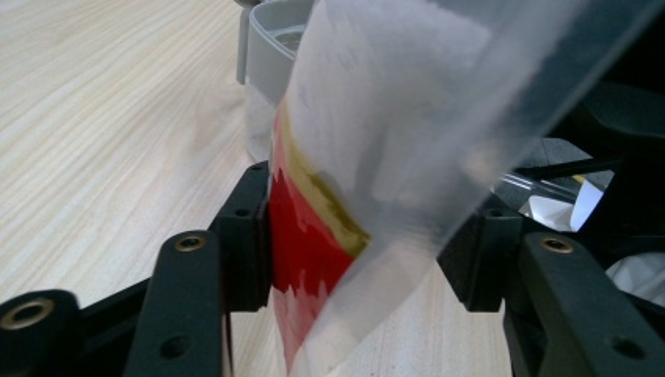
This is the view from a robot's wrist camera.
range to the point at 417,352: 20 centimeters.
the point at 463,244 depth value: 9 centimeters.
camera-to-point at 57,18 distance: 32 centimeters.
